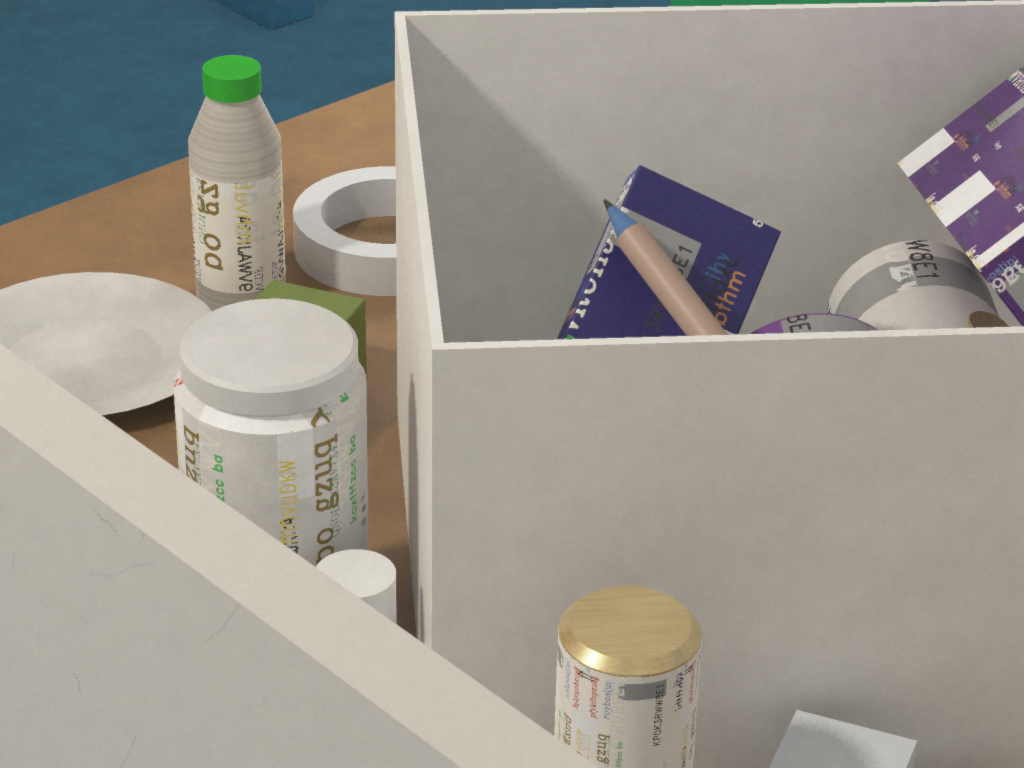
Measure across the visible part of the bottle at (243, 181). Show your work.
Real span ≈ 4.7 cm
Edge pixels: (190, 184), (281, 180)
Span in the image = √((281 - 190)² + (184 - 180)²) = 91 px
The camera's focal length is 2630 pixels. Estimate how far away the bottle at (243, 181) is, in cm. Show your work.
Distance = focal length · real span / span in the image = 2630 · 4.7 / 91 = 135.8 cm
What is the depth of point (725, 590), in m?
1.035
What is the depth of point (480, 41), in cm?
122.4
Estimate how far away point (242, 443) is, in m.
1.077
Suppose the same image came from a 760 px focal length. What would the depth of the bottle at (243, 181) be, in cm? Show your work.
Distance = focal length · real span / span in the image = 760 · 4.7 / 91 = 39.3 cm
